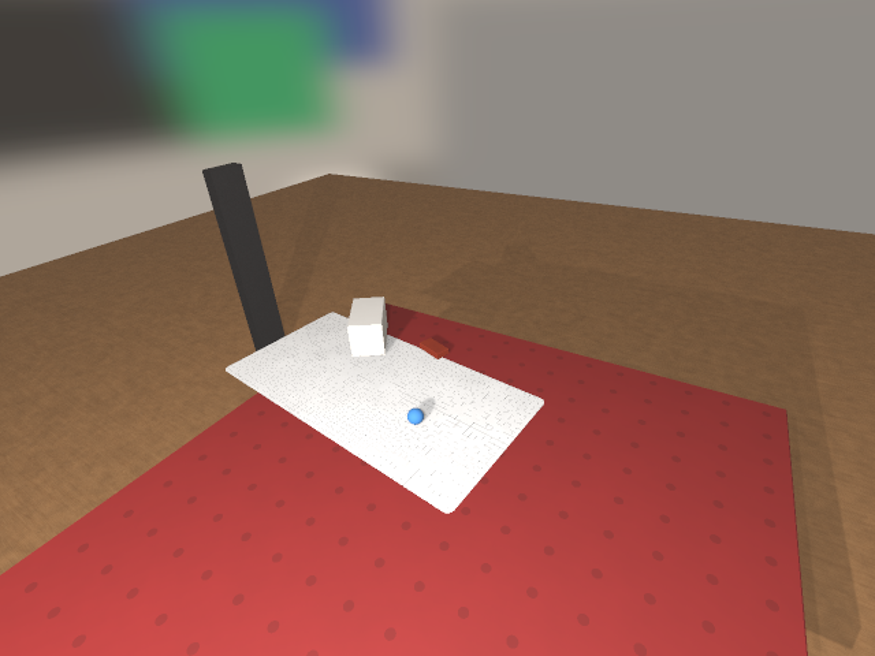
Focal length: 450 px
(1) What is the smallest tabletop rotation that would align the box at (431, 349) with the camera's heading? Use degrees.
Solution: 38 deg
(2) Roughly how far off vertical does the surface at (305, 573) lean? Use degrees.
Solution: 90 deg
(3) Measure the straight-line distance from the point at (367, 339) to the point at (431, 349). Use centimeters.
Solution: 12.7 centimetres
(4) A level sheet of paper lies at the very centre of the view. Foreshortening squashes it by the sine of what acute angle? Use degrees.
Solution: 31 deg
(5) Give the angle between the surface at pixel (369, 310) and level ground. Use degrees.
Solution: 0 deg
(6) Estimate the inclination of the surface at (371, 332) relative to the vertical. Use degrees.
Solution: 1 deg
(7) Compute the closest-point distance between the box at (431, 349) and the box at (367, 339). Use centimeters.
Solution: 6.9 centimetres
